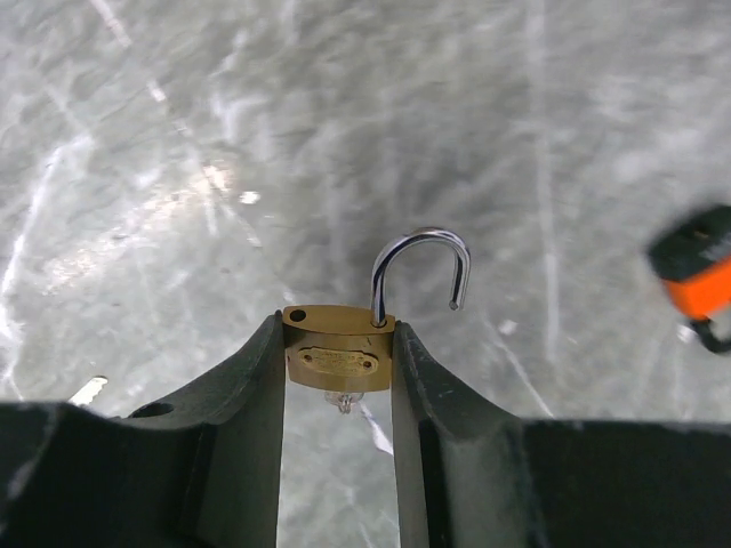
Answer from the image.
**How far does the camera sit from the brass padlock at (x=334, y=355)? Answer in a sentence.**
The estimated depth of the brass padlock at (x=334, y=355) from the camera is 0.15 m.

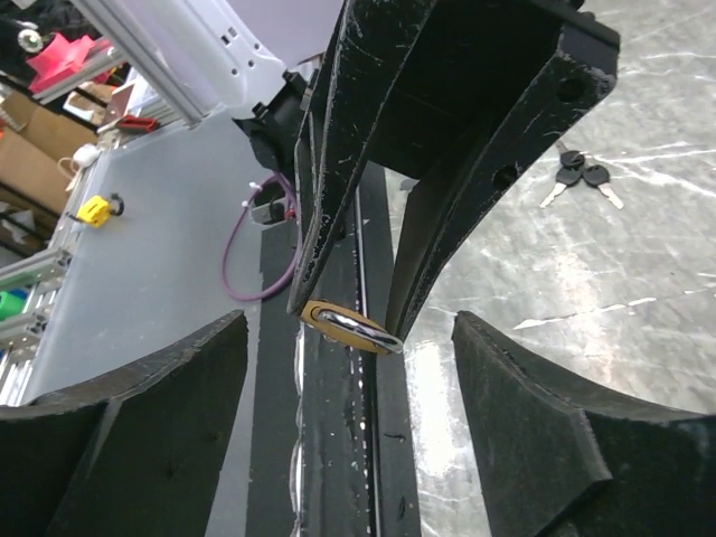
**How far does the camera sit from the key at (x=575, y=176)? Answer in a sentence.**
The estimated depth of the key at (x=575, y=176) from the camera is 0.43 m.

